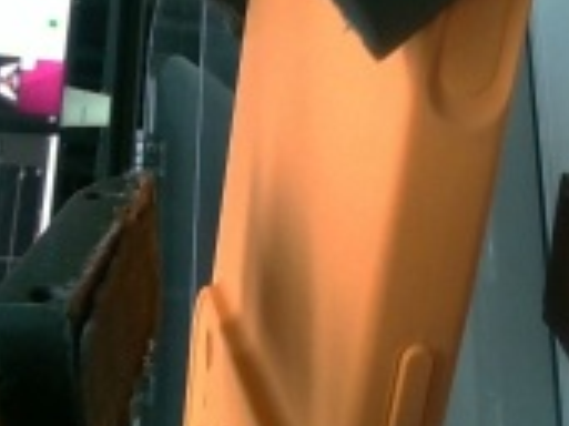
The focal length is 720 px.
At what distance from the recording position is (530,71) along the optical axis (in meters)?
0.21

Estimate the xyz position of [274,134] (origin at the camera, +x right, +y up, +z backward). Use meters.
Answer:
(-0.001, 0.009, -0.086)

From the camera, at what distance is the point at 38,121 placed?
1735 mm

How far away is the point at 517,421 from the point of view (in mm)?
185

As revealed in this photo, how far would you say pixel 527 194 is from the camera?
0.20m

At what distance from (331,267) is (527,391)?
5.60 inches

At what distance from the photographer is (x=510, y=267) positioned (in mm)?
194

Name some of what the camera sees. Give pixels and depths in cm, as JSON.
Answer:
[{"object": "case", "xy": [344, 281], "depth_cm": 6.1}]

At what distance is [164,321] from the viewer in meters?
0.34

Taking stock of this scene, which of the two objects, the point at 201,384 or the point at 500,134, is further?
the point at 201,384

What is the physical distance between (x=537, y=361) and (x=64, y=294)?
14.0 centimetres

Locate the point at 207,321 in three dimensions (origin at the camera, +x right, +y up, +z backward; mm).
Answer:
(-11, -16, -110)

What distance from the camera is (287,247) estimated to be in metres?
0.08

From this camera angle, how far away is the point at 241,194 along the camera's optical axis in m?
0.10

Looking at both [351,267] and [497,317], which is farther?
[497,317]

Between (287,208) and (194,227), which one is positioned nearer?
(287,208)

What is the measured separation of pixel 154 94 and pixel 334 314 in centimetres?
30.6

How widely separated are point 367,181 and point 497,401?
0.14 m
